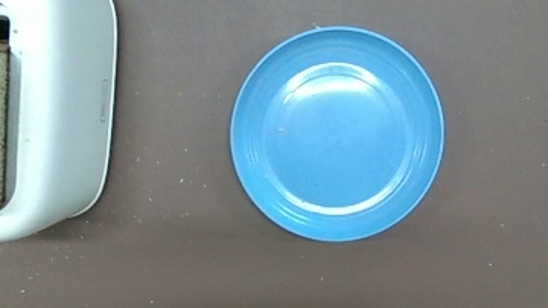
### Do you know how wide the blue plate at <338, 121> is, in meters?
Around 0.196 m

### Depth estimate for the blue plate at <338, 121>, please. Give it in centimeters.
Around 56.3 cm

